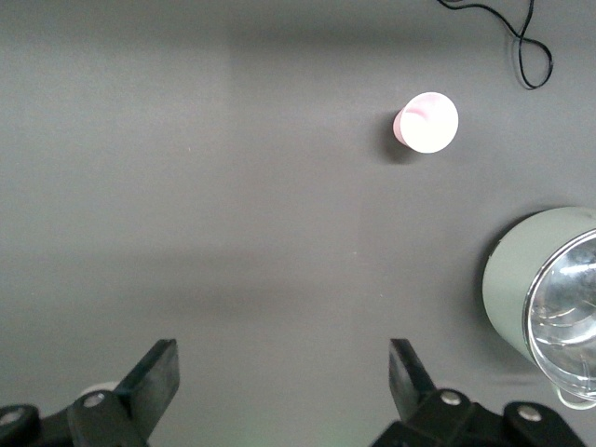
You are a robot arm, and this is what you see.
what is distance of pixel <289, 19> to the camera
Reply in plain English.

Looking through the camera, pixel <289, 19> is about 51.9 cm away.

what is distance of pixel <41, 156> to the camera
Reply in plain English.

Looking through the camera, pixel <41, 156> is about 56.2 cm away.

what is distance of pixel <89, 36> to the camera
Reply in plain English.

Looking through the camera, pixel <89, 36> is about 52.7 cm away.

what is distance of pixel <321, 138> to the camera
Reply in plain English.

Looking through the camera, pixel <321, 138> is about 55.1 cm away.

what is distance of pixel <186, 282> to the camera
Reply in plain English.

Looking through the camera, pixel <186, 282> is about 59.8 cm away.

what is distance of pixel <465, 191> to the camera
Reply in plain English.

Looking through the camera, pixel <465, 191> is about 56.4 cm away.

